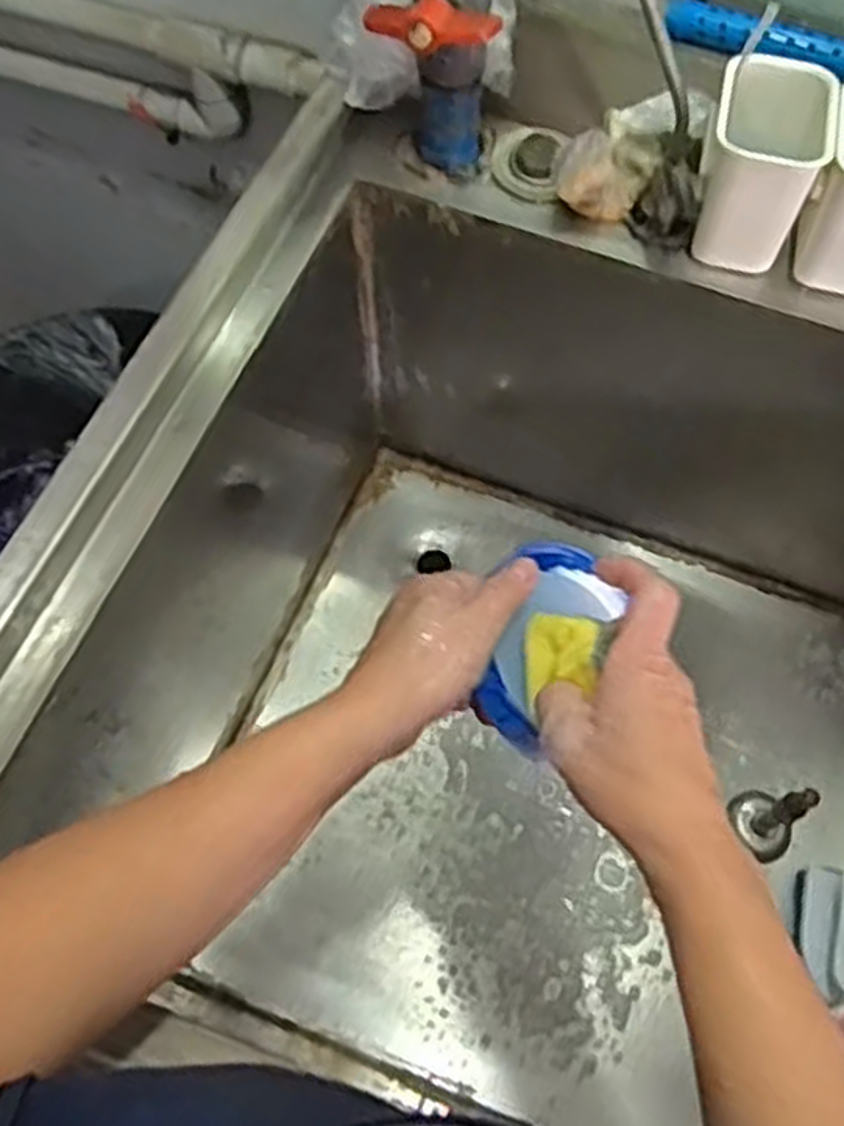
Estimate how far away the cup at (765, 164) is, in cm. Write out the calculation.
Edges: (792, 59), (739, 274)
Real span ≈ 14.4 cm
Span in the image = √((792 - 739)² + (274 - 59)²) = 221 px
Focal length ≈ 1020 px
Depth = focal length · real span / span in the image = 1020 · 14.4 / 221 = 66.5 cm
